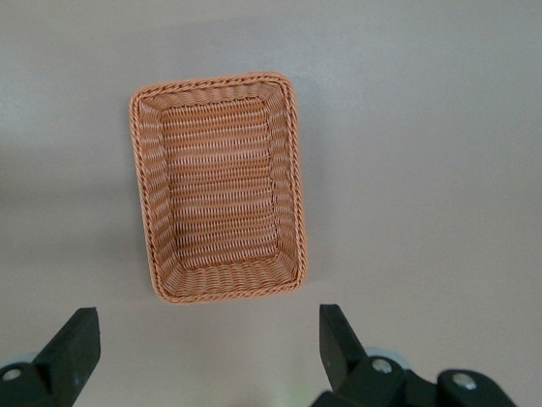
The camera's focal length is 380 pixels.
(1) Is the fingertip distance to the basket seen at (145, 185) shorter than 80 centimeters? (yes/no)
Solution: Yes.
